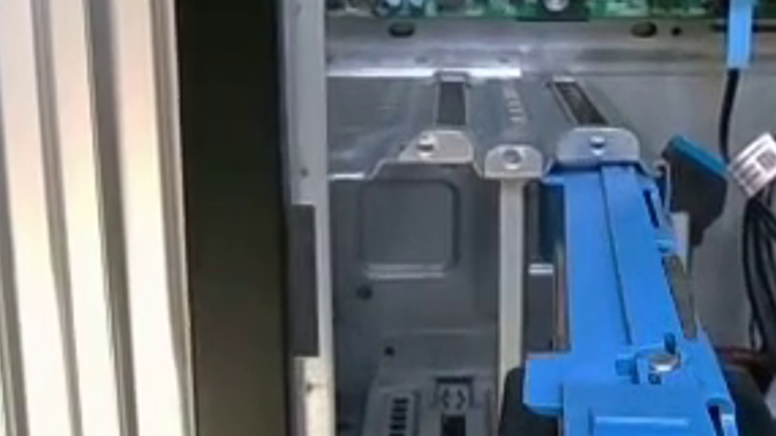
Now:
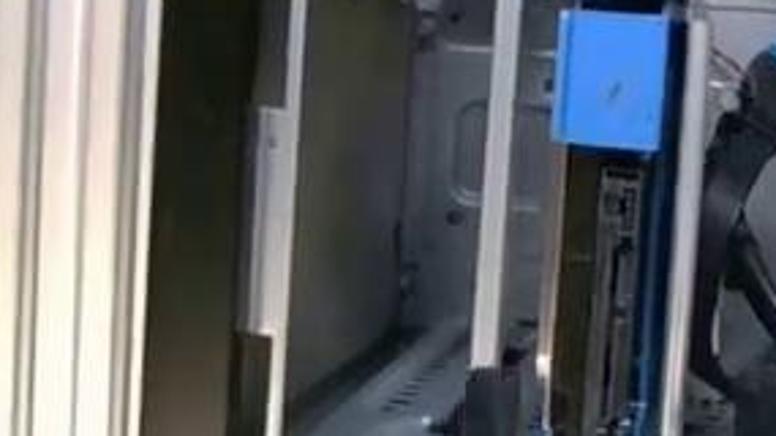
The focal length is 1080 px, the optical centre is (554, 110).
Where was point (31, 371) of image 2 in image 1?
out of view
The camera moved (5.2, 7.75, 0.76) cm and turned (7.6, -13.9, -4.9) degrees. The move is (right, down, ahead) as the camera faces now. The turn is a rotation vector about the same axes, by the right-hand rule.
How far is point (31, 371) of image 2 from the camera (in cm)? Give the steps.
Match in image 1: out of view, so can't triangulate
Depth ≈ 40.7 cm
